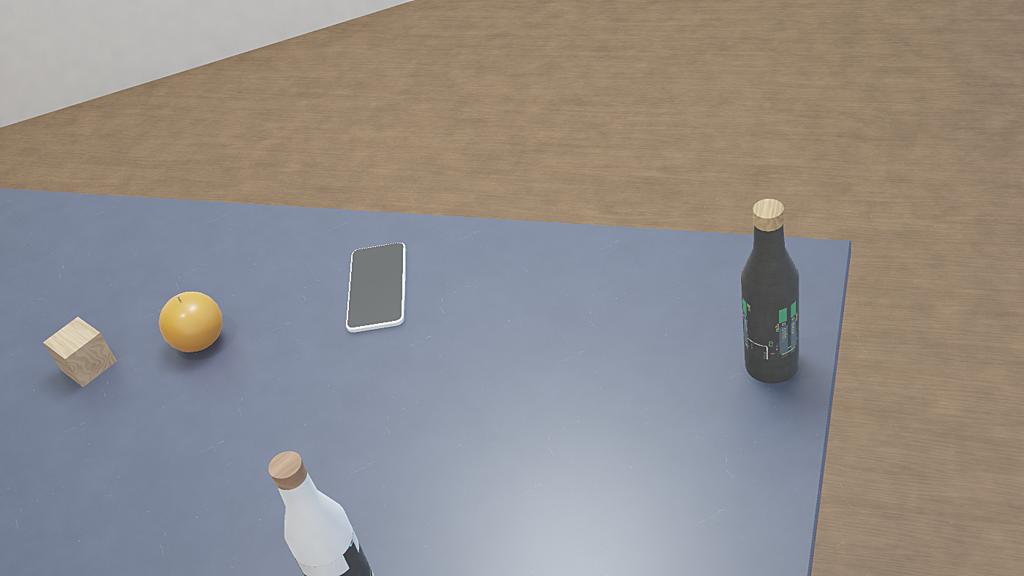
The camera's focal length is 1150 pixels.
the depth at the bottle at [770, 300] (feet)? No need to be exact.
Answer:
4
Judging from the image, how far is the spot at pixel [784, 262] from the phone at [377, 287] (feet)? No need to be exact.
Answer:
2
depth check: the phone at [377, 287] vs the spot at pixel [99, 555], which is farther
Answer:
phone at [377, 287]
